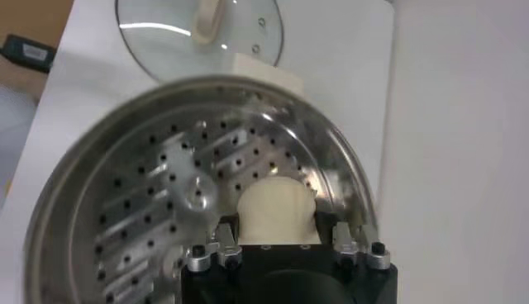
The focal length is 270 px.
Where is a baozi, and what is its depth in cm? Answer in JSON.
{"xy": [277, 208], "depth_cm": 22.6}
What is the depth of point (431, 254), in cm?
44.2
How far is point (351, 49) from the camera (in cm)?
57.3
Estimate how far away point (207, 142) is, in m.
0.307
